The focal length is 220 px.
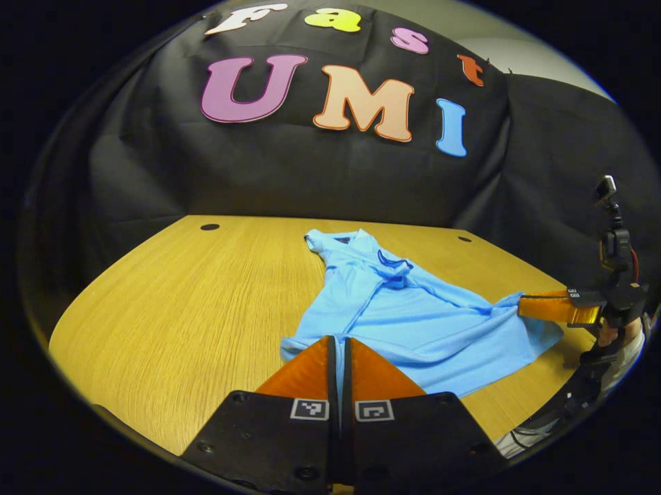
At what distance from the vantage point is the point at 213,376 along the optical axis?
0.144 meters

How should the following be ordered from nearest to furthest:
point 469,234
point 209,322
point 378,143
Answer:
point 209,322
point 378,143
point 469,234

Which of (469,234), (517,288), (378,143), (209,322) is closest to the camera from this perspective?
(209,322)

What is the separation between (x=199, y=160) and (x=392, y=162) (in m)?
0.604

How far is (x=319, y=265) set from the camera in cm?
38.3

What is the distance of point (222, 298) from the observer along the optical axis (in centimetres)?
25.7

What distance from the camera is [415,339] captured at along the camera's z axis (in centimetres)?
21.2

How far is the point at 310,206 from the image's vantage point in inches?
25.99

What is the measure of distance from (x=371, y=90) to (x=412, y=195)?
446 millimetres

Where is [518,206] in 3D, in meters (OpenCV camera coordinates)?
(0.728, -0.191, 0.615)

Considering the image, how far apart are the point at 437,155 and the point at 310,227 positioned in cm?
53.9

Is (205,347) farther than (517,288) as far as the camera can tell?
No

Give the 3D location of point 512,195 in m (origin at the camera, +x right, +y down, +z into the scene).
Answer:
(0.729, -0.249, 0.640)

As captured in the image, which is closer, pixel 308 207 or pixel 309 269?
pixel 309 269

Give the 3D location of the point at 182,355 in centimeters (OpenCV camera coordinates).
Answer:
(-14.9, 11.8, 15.6)

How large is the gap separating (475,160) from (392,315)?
32.77 inches

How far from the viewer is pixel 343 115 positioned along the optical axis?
560 mm

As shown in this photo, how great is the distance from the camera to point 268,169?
0.590m

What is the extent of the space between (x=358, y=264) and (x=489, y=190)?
0.809 meters

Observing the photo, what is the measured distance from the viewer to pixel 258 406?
0.192 ft

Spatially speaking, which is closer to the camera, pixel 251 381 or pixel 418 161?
pixel 251 381

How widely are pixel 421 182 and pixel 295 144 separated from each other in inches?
17.40

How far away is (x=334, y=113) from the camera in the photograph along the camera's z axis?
551 millimetres
